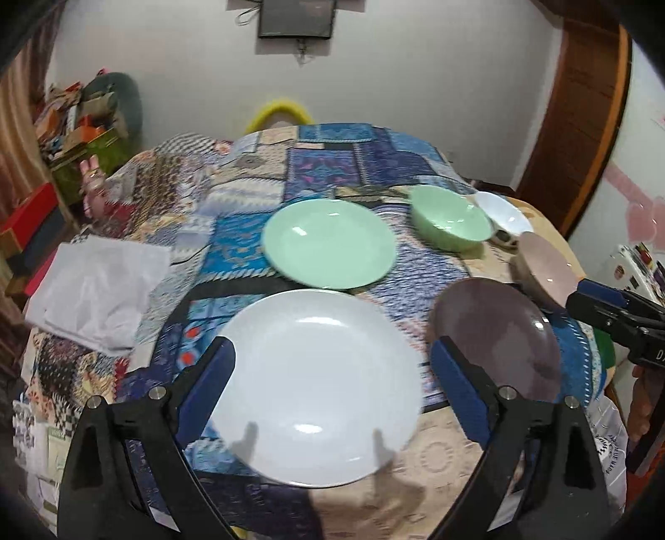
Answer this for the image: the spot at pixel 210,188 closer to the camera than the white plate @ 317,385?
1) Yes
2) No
2) No
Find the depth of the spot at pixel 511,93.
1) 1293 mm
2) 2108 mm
1) 1293 mm
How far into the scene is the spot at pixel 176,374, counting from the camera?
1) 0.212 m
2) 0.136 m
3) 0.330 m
1) 0.212 m
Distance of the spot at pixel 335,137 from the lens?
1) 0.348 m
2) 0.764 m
2) 0.764 m
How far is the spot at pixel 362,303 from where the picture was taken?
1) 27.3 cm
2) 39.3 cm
1) 27.3 cm
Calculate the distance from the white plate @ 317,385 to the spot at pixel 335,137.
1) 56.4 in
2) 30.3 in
2) 30.3 in
